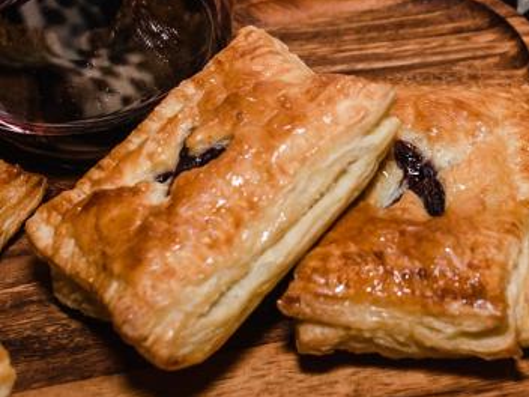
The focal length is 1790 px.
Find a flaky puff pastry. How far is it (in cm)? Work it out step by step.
Location: (214, 199)
Endpoints: (78, 307), (358, 78)
Apparent size = √((358 - 78)² + (307 - 78)²) = 362 px
Actual size ≈ 11.0 cm
Distance = focal length × actual size / apparent size = 1790 × 11.0 / 362 = 54.4 cm
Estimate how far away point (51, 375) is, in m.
0.539
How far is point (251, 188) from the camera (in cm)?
53.9
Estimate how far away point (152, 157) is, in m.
0.566
